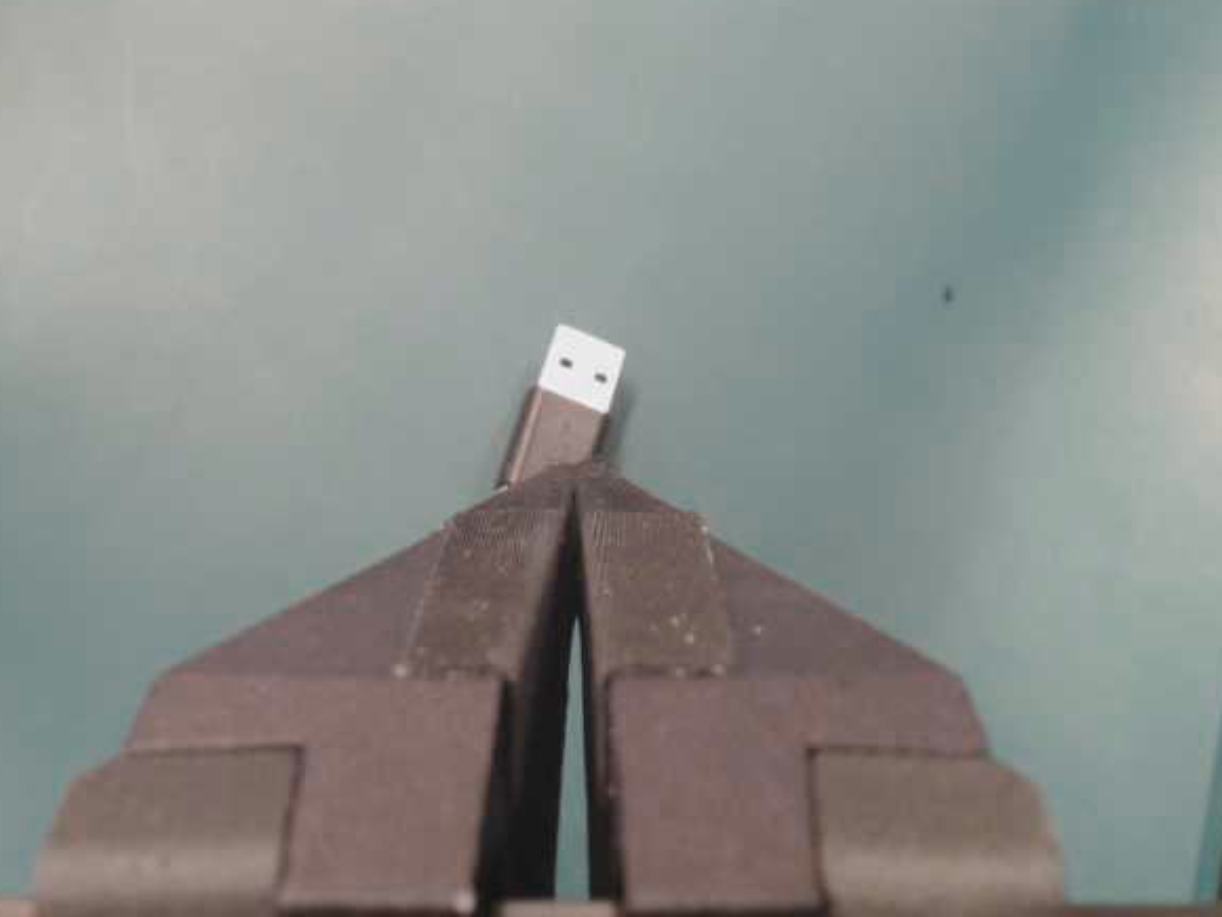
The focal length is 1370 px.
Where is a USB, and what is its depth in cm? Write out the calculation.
Position in the image: (565, 407)
Edges: (528, 402), (602, 431)
Span in the image = sqrt((602 - 528)^2 + (431 - 402)^2) = 79 px
True span ≈ 1.0 cm
Depth = focal length * true span / span in the image = 1370 * 1.0 / 79 = 17.3 cm
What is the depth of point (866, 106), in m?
0.212
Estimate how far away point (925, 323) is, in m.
0.208
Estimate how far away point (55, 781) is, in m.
0.180
